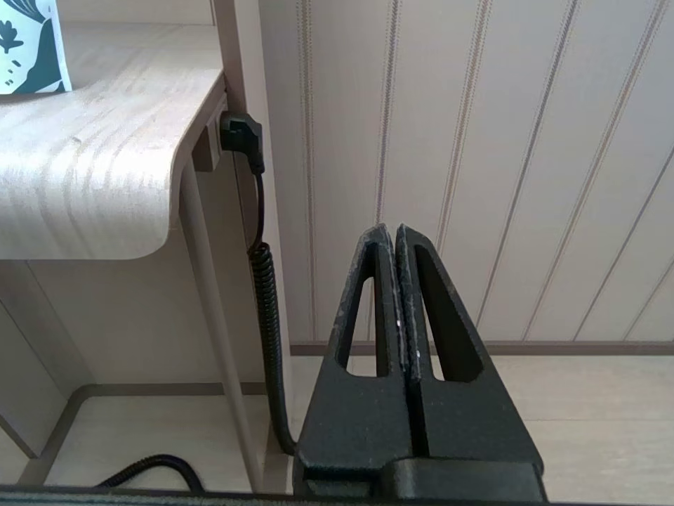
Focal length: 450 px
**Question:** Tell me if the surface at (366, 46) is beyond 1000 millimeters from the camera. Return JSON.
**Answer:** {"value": false}

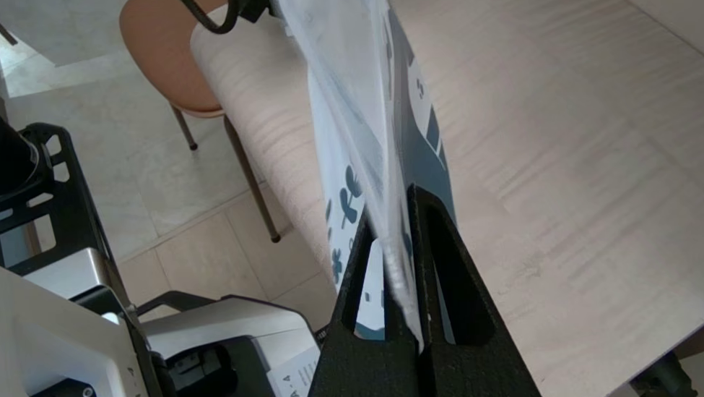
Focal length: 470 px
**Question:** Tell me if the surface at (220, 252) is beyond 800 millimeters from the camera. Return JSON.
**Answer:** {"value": true}

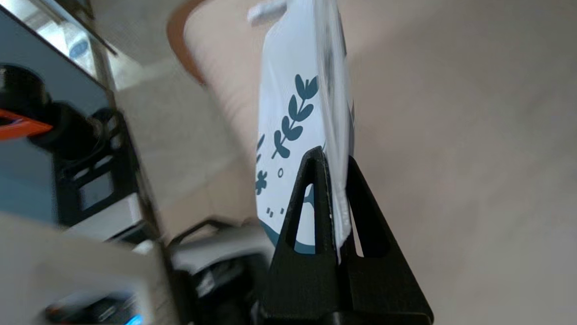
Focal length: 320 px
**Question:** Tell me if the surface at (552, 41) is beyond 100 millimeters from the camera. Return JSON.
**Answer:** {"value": true}

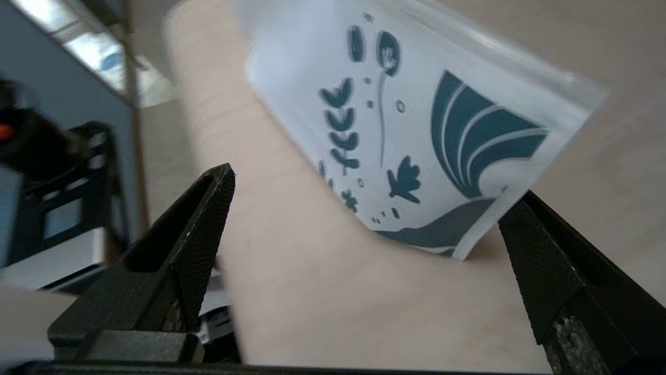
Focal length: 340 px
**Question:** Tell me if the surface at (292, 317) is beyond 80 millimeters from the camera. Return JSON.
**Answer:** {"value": true}

